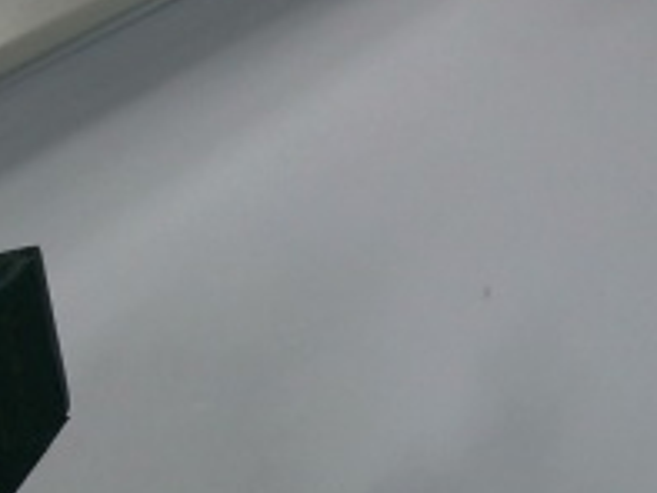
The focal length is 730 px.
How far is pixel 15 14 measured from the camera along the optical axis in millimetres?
260

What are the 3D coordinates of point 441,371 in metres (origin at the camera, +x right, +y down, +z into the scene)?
(0.028, 0.030, 0.173)

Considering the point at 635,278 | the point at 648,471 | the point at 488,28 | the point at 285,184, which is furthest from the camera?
the point at 488,28

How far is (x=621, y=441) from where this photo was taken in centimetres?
15.8

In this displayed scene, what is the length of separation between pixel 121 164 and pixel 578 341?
0.145 m

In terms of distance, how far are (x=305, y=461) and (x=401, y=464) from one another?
2.2cm

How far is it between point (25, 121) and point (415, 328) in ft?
0.492

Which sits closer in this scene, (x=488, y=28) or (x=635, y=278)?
(x=635, y=278)

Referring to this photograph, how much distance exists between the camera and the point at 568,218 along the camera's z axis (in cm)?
20.3

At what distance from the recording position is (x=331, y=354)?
178mm

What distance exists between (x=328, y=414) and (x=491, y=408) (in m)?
0.038

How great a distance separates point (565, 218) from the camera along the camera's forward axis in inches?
8.01

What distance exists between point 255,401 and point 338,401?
0.020 m

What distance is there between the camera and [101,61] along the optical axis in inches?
10.38

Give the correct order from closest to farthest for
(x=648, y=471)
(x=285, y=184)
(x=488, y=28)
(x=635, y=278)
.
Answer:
(x=648, y=471), (x=635, y=278), (x=285, y=184), (x=488, y=28)

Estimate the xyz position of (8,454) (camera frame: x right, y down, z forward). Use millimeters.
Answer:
(-35, 23, 80)

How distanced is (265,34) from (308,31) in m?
0.016

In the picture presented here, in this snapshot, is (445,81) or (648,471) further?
(445,81)

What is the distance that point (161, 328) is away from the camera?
0.612ft

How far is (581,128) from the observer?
0.746ft

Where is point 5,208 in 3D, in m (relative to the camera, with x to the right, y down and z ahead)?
(-0.095, -0.011, 0.219)

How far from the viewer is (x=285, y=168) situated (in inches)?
8.77

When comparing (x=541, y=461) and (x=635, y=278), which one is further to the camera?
(x=635, y=278)
